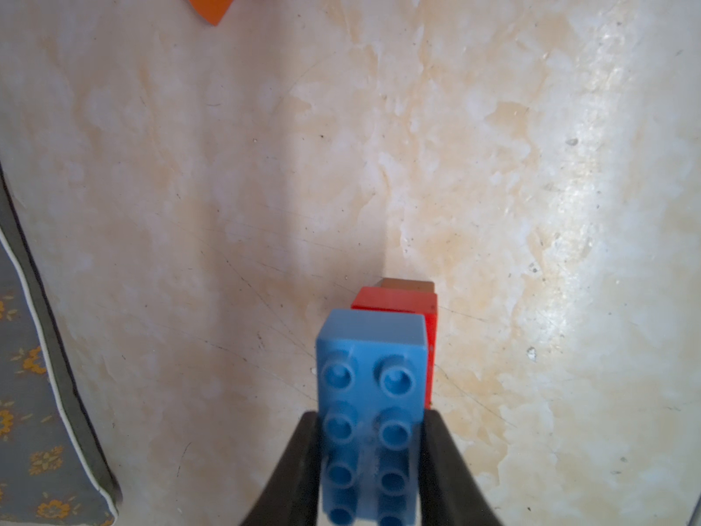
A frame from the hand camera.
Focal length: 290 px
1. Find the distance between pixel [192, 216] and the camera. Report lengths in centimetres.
21.0
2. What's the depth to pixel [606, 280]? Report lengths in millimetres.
151
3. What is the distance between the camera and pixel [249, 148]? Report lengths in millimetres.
186
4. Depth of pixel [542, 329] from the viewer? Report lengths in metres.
0.166
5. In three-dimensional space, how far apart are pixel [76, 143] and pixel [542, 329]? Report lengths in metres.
0.329
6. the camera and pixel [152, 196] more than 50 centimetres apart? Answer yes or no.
no
